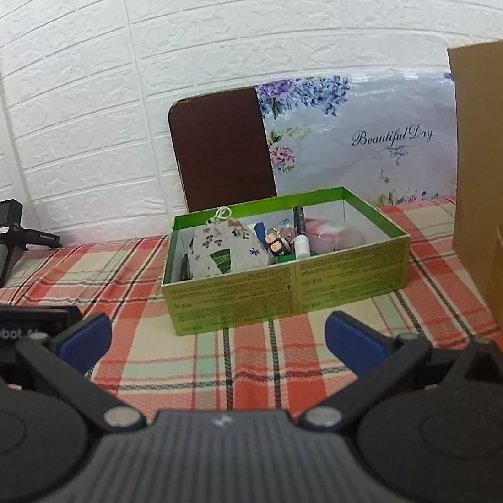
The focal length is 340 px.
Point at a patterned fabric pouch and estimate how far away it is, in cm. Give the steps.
Pixel: (225, 246)
Endpoints: (189, 246), (255, 235)
Size in pixels = sqrt((255 - 189)^2 + (246 - 235)^2) = 67 px
Actual size: about 7.9 cm
Depth = focal length * actual size / size in pixels = 340 * 7.9 / 67 = 40.1 cm
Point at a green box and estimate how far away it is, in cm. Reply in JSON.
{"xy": [372, 268], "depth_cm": 33.8}
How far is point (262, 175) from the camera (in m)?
0.597
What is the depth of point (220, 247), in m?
0.385
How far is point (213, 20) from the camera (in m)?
0.516
